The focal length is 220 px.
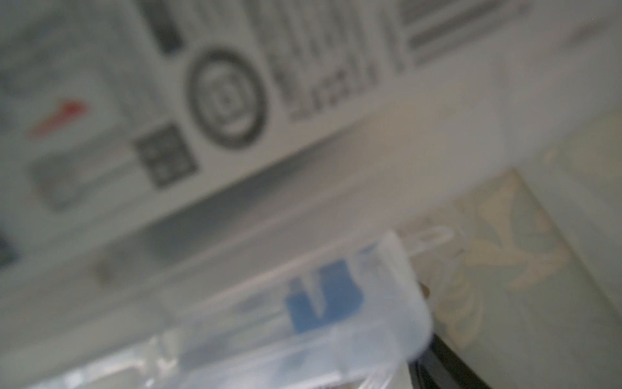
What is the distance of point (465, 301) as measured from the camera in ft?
0.347

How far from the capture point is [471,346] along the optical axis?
0.105 m

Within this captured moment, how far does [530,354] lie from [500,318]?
0.82 inches

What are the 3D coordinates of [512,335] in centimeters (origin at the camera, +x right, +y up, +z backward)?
(9.6, -6.0, -10.4)

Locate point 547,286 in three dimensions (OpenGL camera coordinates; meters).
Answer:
(0.112, -0.038, -0.104)

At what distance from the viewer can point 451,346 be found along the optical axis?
0.346ft

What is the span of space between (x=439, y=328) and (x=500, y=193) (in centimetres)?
6.9

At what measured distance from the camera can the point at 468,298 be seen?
0.106 meters

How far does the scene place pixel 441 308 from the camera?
0.107 m

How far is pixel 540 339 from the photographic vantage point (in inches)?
4.08

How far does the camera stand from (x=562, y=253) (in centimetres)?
10.3

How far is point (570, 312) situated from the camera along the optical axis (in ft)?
0.337

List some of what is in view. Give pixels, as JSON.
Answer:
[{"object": "white labelled pack", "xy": [219, 98]}]

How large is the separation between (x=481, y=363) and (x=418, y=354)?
1.44 inches

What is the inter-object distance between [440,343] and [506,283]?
5.5 centimetres
